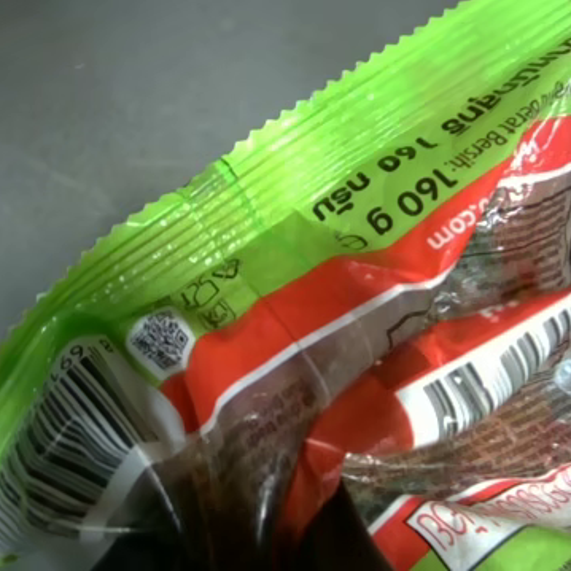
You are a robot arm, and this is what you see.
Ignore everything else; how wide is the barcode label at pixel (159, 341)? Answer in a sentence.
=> It measures about 1.2 cm.
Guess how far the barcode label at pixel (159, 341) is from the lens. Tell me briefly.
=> Roughly 8.6 cm.
